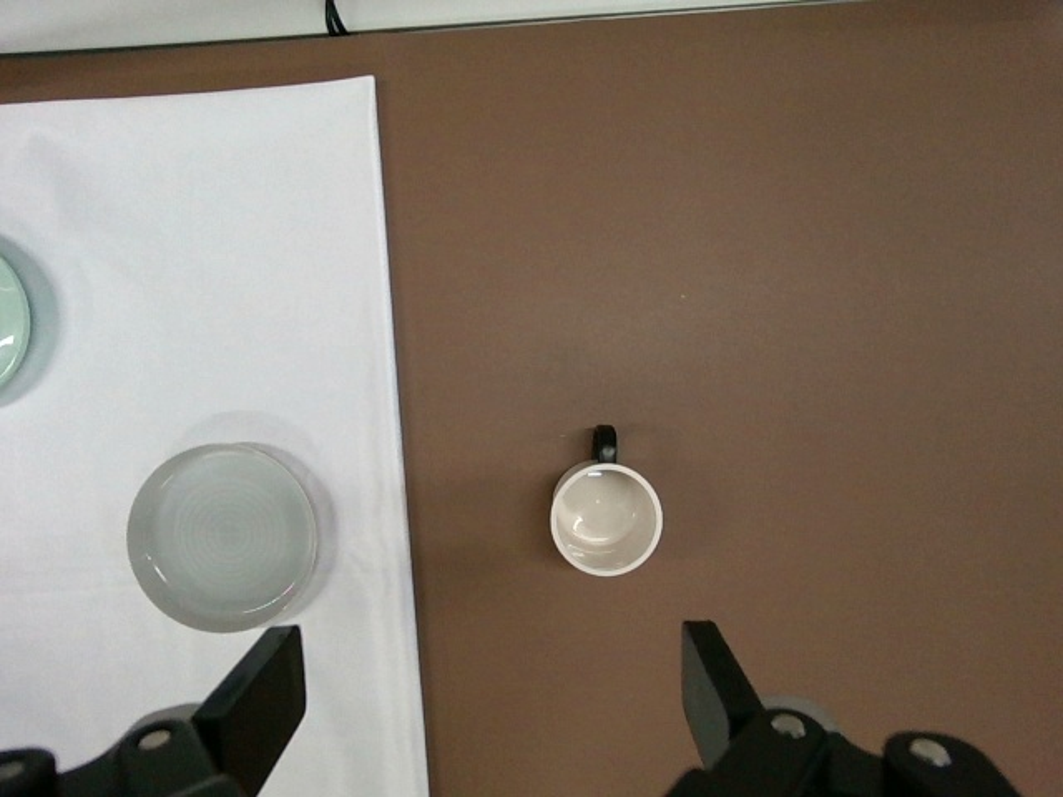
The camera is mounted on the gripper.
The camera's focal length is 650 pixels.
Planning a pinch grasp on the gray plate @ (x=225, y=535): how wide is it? About 18.8 centimeters
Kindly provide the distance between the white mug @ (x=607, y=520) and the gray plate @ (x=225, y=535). About 37.2 centimeters
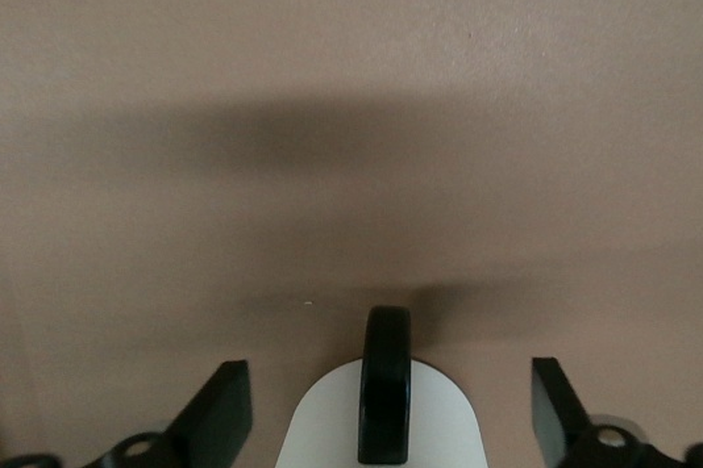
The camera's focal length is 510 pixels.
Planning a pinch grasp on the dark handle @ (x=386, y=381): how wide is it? About 1.6 centimeters
